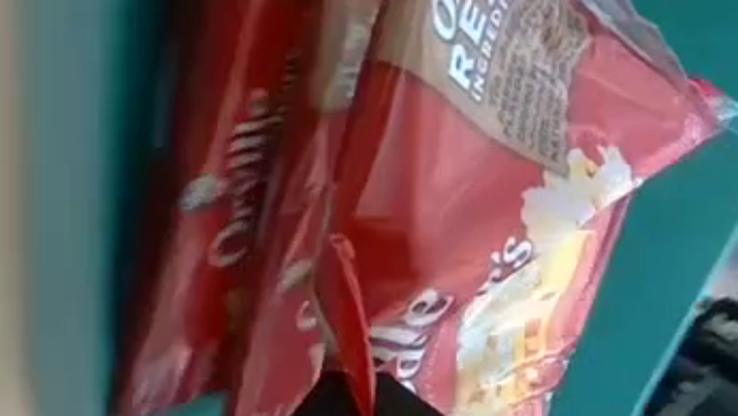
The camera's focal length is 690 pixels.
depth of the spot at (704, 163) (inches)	8.4
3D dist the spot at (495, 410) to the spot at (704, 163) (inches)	4.8
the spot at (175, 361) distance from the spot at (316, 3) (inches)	3.9
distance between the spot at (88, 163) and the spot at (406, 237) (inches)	4.3
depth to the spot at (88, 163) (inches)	7.0
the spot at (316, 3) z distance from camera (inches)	6.3
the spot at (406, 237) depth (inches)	4.1
